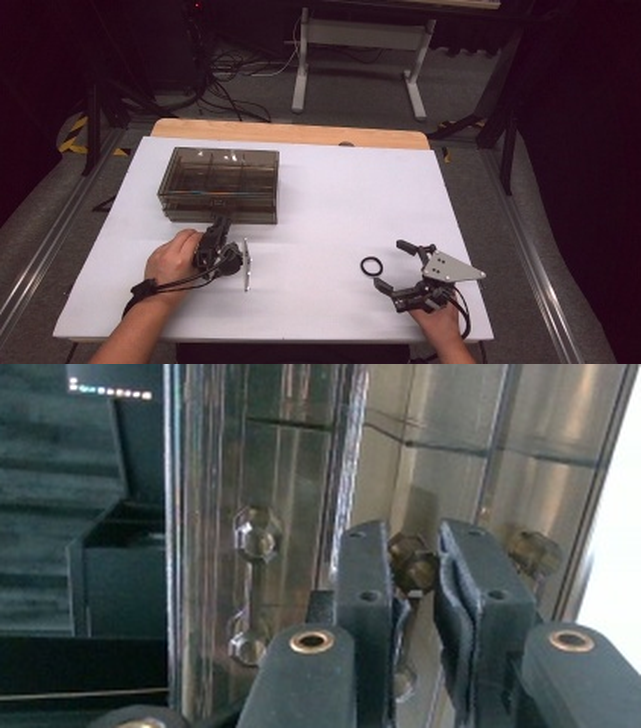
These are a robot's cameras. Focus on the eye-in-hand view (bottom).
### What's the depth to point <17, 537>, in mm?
1784 mm

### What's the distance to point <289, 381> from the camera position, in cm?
11.0 cm

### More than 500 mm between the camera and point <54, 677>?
Yes

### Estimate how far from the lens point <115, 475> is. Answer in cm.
175.5 cm

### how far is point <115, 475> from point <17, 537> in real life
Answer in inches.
15.3 in

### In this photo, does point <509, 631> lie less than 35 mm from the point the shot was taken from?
No

